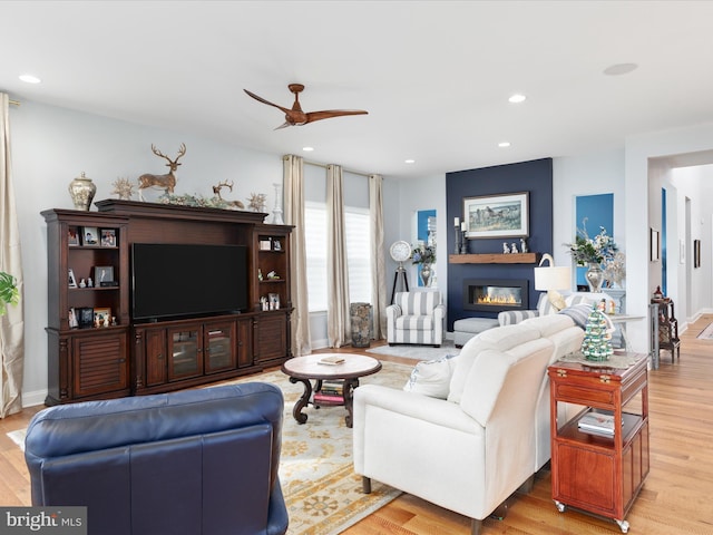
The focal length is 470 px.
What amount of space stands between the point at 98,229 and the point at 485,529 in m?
4.25

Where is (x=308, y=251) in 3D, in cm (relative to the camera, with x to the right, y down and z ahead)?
(-73, -24, 709)

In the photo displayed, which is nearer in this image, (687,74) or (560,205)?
(687,74)

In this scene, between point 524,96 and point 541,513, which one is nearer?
point 541,513

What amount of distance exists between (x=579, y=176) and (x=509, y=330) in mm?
5276

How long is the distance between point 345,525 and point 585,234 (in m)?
6.00

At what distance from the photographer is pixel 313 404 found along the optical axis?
3.98m

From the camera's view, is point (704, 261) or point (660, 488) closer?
point (660, 488)

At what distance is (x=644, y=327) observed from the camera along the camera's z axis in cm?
577

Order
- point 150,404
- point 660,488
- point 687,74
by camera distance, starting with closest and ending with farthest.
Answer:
1. point 150,404
2. point 660,488
3. point 687,74

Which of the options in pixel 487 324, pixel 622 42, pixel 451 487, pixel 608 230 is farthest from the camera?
pixel 608 230

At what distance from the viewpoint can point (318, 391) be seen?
159 inches

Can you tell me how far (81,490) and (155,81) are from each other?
12.0 ft

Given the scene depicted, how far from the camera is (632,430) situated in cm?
248

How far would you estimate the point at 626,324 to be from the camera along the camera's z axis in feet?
19.3

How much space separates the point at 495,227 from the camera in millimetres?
7582

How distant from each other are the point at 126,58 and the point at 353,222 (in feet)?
15.7

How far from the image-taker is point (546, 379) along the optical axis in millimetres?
2619

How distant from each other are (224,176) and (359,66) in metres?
2.85

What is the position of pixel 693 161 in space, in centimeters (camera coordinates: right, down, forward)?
(444, -140, 621)

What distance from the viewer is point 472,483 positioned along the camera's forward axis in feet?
7.16

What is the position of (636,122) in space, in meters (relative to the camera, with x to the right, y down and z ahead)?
(3.11, -1.61, 5.23)

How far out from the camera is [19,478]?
294cm
